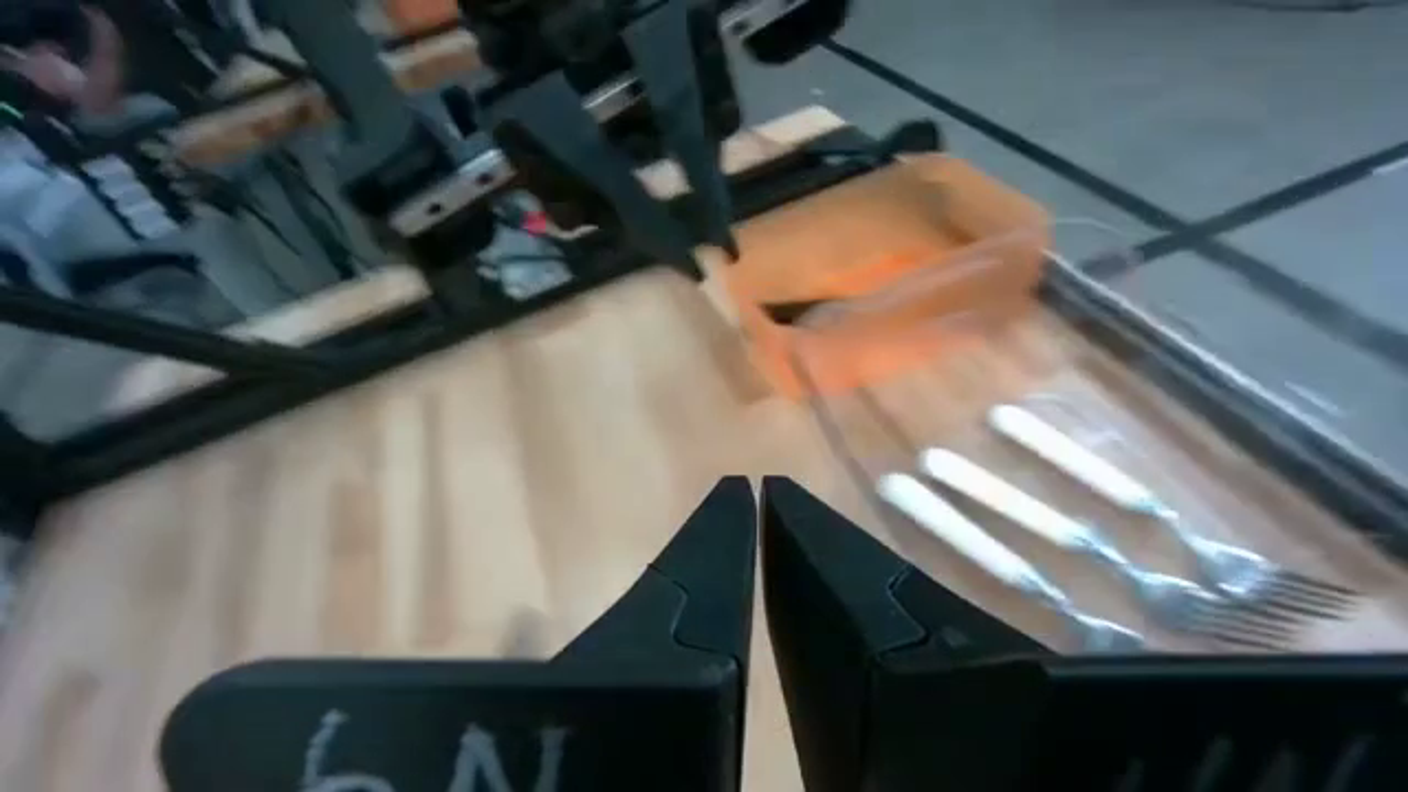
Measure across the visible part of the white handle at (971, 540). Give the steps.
Actual size ≈ 8.6 cm
Edges: (883, 477), (1026, 580)
Size in pixels = √((1026 − 883)² + (580 − 477)²) = 176 px
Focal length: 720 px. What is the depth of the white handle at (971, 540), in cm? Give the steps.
Depth = focal length × actual size / size in pixels = 720 × 8.6 / 176 = 35.2 cm
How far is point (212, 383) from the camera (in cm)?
61.5
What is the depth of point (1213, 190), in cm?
187.7
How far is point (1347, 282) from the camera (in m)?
1.535
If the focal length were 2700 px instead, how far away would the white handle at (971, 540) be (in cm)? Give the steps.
Depth = focal length × actual size / size in pixels = 2700 × 8.6 / 176 = 131.9 cm
